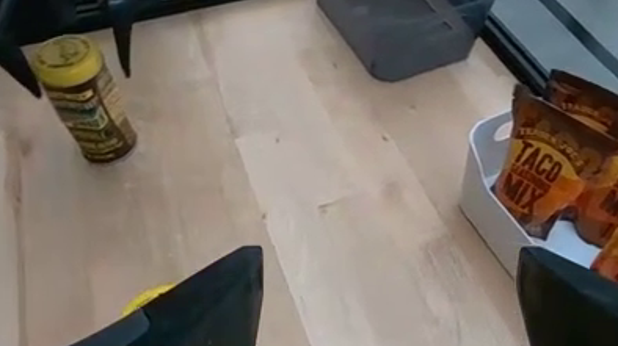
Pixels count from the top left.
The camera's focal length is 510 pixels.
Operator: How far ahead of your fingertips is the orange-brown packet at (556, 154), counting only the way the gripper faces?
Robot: 0.240 m ahead.
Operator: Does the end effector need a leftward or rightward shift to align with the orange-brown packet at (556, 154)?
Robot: Right.
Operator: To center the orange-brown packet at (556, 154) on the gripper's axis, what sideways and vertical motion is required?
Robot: Shift 0.138 m to the right and 0.053 m down.
